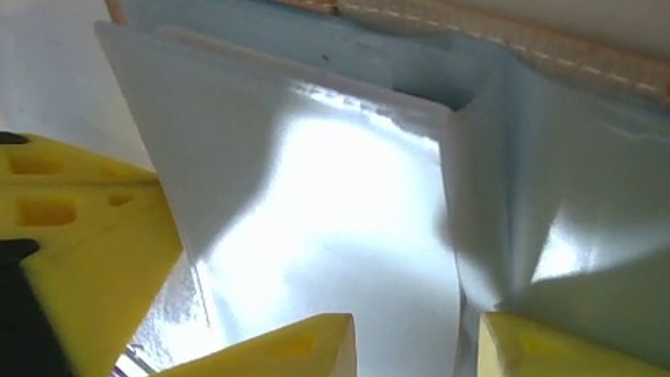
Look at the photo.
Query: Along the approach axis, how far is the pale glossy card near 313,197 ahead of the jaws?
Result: 1.1 centimetres
